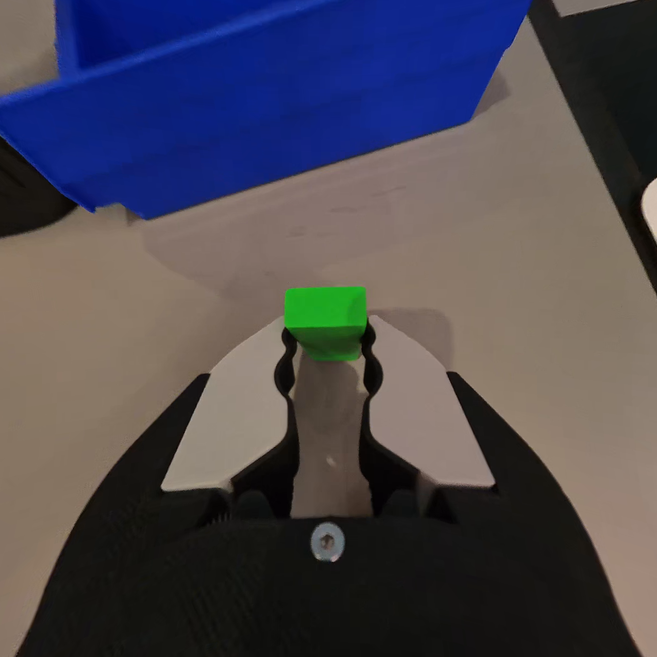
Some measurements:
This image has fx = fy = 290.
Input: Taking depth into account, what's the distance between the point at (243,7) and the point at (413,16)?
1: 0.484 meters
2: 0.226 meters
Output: 2
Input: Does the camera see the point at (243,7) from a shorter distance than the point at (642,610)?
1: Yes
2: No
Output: 2
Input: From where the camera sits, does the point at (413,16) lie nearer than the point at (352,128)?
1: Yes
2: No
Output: 1
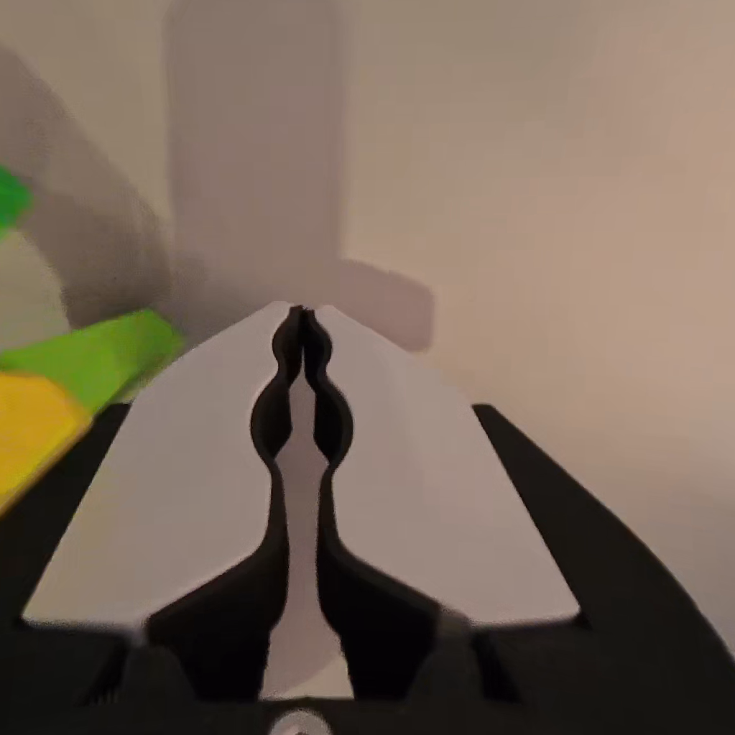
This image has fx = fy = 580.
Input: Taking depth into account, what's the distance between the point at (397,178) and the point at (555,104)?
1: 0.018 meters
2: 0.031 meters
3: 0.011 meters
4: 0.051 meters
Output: 4
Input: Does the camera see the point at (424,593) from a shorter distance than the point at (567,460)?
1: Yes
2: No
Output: 1
